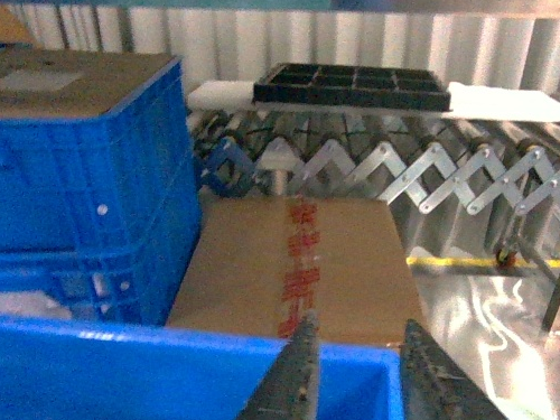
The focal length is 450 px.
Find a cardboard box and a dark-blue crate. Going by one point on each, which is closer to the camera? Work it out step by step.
Cardboard box: pixel (273, 255), depth ≈ 79.6 cm
Dark-blue crate: pixel (72, 141), depth ≈ 46.9 cm
Compare the depths: 46.9 < 79.6
Closer to the camera: dark-blue crate
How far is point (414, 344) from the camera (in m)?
0.091
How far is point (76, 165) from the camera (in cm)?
48.2
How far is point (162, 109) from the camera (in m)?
0.666
